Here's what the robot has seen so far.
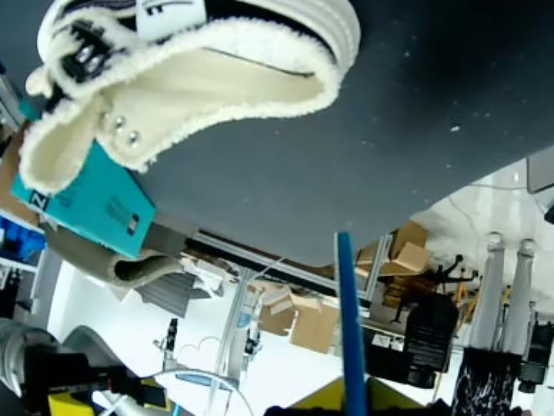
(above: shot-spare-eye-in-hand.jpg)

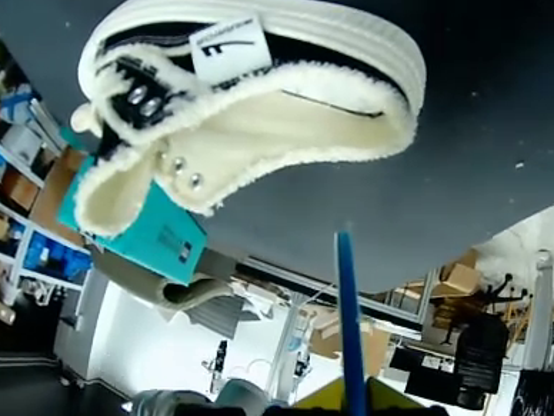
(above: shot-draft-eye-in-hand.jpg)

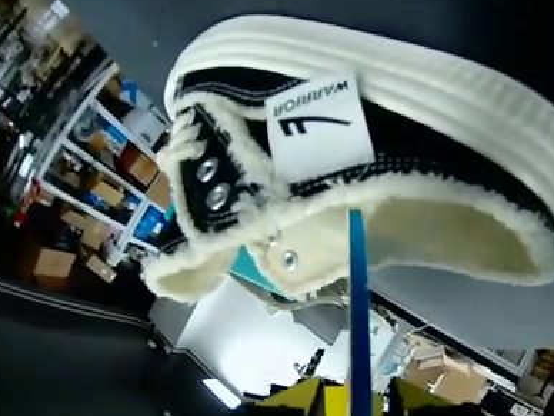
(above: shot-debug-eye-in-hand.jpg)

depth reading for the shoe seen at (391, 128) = 0.09 meters
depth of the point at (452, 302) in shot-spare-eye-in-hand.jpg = 2.12 meters
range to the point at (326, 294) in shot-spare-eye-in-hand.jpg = 1.38 meters
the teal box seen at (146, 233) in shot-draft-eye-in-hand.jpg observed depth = 0.50 meters
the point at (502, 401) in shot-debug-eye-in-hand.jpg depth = 1.83 meters
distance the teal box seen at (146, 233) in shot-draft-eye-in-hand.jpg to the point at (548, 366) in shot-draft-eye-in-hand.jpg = 1.99 meters
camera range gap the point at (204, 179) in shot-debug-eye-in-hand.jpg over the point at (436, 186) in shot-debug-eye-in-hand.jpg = 0.05 meters
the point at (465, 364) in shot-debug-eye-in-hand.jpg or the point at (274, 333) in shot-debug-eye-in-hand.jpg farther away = the point at (274, 333) in shot-debug-eye-in-hand.jpg
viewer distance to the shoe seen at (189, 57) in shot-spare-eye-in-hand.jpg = 0.20 meters
